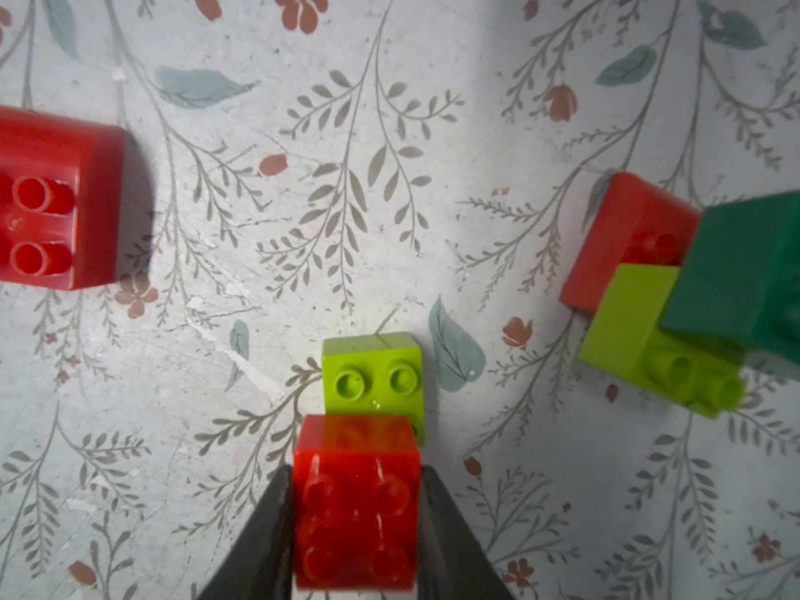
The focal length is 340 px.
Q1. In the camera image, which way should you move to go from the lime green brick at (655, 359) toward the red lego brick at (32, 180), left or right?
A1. Left

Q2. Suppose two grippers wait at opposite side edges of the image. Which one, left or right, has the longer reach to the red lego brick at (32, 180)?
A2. Right

